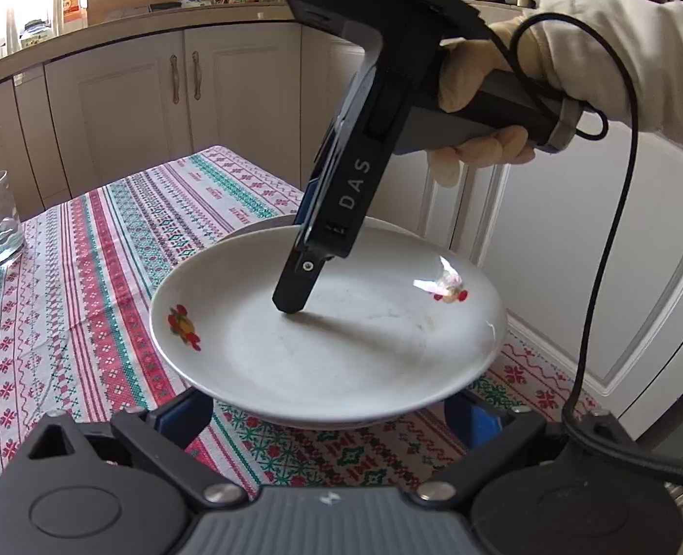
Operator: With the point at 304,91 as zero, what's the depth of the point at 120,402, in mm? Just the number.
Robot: -867
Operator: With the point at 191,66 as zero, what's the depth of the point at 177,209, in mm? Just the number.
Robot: -430
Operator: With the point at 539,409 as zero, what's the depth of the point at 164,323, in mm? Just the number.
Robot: -46
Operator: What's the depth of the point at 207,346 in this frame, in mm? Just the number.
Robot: 158
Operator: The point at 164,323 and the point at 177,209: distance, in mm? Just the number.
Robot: 267
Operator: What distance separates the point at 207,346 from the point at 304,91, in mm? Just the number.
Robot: 1092
